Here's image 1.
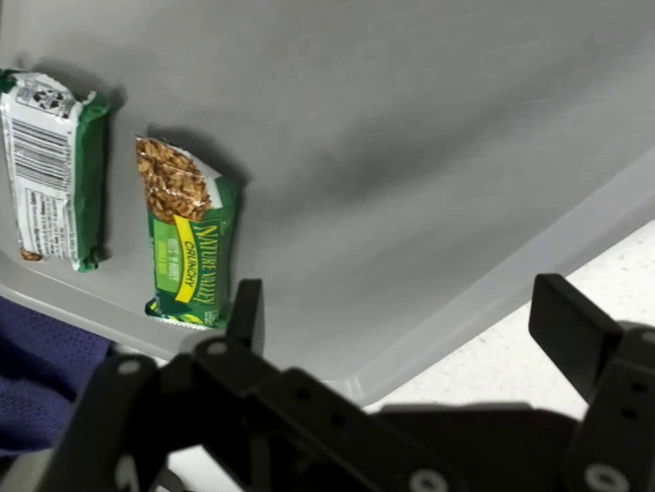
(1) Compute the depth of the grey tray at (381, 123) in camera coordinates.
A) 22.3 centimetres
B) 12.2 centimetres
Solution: A
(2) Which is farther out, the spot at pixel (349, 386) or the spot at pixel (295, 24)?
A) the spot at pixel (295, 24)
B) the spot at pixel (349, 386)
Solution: B
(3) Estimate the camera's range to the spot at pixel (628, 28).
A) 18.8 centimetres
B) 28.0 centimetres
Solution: A
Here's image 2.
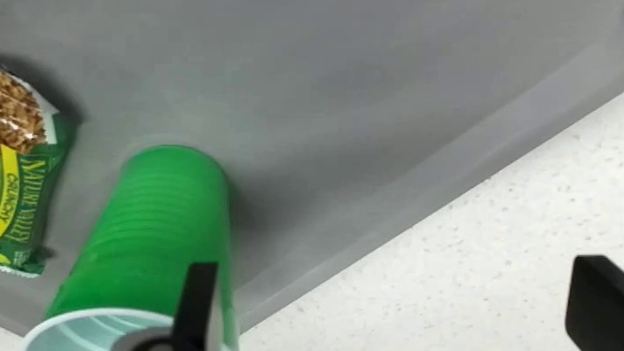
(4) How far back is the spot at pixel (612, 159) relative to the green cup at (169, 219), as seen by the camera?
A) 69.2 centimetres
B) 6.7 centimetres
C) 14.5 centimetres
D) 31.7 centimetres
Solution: B
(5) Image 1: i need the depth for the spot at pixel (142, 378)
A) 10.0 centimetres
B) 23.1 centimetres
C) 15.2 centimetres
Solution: A
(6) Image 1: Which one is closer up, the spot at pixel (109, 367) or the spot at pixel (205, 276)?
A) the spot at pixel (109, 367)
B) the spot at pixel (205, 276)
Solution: A
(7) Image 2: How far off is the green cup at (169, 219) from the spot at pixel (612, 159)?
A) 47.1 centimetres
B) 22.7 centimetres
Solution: B
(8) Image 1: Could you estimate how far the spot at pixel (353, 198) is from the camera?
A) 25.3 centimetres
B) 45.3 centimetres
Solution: A
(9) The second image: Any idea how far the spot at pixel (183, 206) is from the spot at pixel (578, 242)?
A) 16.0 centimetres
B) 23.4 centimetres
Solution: B
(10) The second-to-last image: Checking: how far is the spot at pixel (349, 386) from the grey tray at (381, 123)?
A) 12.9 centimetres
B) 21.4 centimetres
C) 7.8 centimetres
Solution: B
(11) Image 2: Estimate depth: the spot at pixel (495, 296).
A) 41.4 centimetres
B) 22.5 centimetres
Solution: A
